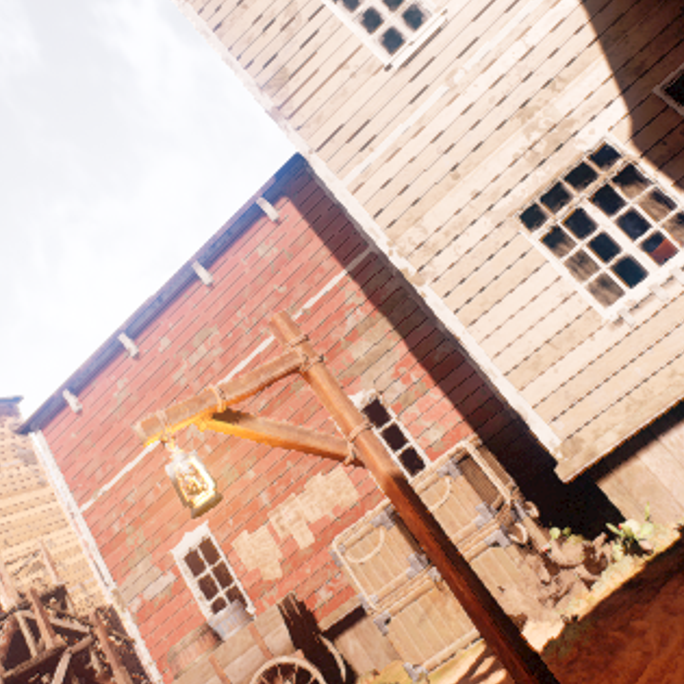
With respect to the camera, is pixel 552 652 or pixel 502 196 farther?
pixel 502 196

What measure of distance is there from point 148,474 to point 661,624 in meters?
9.60

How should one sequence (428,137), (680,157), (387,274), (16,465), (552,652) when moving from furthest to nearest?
(16,465), (387,274), (428,137), (680,157), (552,652)

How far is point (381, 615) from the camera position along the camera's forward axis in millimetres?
9598

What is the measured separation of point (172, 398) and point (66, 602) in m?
7.54

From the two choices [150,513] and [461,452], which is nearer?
[461,452]

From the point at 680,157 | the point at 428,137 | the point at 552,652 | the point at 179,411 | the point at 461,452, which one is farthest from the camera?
the point at 461,452

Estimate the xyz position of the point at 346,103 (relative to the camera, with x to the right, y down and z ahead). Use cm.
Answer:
(5, -313, 870)

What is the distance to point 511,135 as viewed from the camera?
8.02 m

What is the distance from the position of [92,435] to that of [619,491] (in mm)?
9778

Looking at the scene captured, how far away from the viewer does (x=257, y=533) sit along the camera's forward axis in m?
12.6

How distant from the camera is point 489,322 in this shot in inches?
323

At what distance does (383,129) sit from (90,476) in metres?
9.30

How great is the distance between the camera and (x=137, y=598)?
44.4 feet

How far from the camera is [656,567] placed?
7.10 m

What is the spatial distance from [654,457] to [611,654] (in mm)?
2390

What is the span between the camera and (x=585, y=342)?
25.8 feet

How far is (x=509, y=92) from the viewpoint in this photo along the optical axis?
798 cm

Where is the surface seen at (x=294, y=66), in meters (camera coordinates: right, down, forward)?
(-0.65, -3.77, 8.94)

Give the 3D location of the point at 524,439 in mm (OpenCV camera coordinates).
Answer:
(2581, 1289, 11007)

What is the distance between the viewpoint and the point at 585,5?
25.1 ft

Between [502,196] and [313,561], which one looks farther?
[313,561]

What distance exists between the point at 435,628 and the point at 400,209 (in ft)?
16.6
